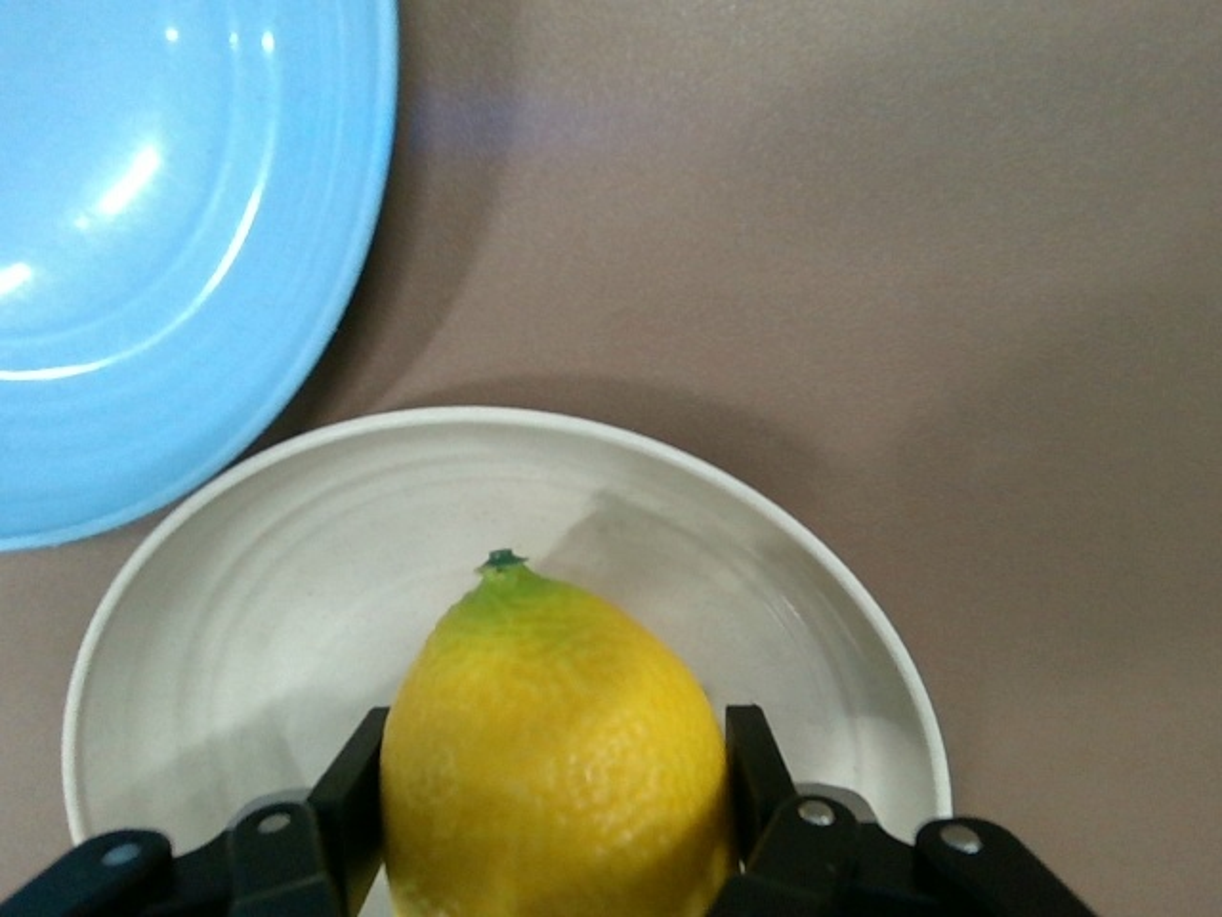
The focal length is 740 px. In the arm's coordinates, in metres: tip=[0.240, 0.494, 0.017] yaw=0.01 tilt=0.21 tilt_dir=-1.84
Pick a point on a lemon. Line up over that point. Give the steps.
Lemon: at (558, 784)
Going straight down, the gripper lands at: (576, 677)
Gap right in the image ≈ 0.004 m
Gap up in the image ≈ 0.027 m (measured parallel to the ground, though from here the point appears below the landing spot)
Image right, in the arm's axes = (cos(yaw), sin(yaw)) = (cos(0.01), sin(0.01)) = (1.000, 0.010)
Image up, in the arm's axes = (-sin(yaw), cos(yaw)) = (-0.010, 1.000)
Move = gap right × image right + gap up × image up = 0.004 × (1.000, 0.010) + 0.027 × (-0.010, 1.000) = (0.004, 0.027) m
Target = tip + move = (0.240, 0.494) + (0.004, 0.027) = (0.244, 0.521) m
Length of the move = √(0.004² + 0.027²) = 0.027 m
Already lined up (within 0.02 m)? 0.027 ≥ 0.02, so no
